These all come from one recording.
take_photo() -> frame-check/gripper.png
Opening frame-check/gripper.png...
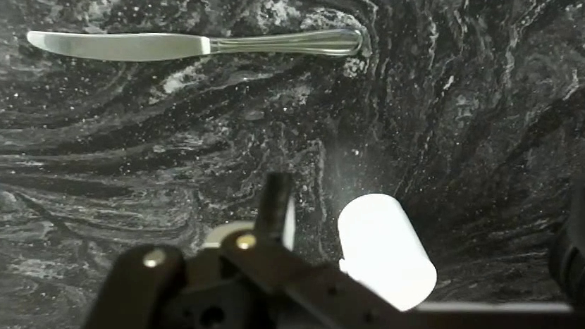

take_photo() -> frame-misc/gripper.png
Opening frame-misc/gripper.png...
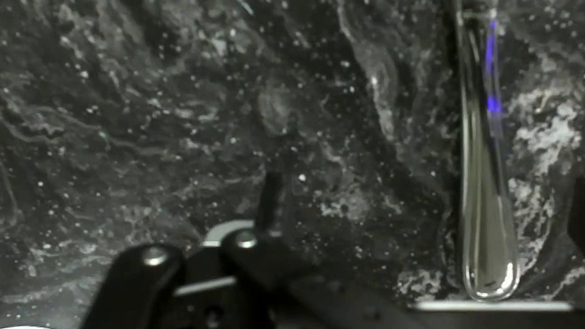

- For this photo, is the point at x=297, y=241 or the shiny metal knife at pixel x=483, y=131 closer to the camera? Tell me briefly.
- Should be the shiny metal knife at pixel x=483, y=131.
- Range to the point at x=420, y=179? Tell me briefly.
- 17.0 cm or so.
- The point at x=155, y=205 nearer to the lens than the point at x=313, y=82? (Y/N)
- N
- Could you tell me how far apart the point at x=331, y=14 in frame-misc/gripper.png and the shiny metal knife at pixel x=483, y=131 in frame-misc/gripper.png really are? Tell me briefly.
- That's roughly 6.0 cm.
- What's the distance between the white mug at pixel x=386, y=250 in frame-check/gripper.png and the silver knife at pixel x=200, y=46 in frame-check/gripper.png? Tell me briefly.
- My estimate is 21.7 cm.
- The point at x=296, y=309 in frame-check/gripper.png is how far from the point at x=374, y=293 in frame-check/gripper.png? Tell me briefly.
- Just about 1.4 cm.
